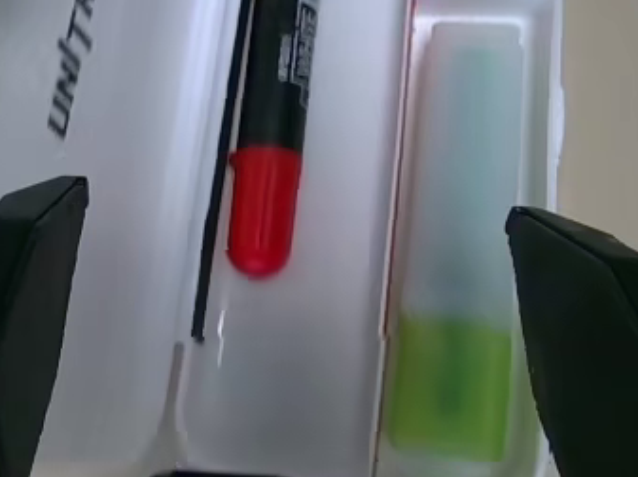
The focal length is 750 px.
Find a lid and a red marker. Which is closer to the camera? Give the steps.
Lid: at (78, 38), depth ≈ 16.4 cm
Red marker: at (267, 159), depth ≈ 19.3 cm
Compare the depths: 16.4 < 19.3
Answer: lid
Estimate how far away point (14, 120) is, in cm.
14.6
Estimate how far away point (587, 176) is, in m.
0.19
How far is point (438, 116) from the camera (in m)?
0.19
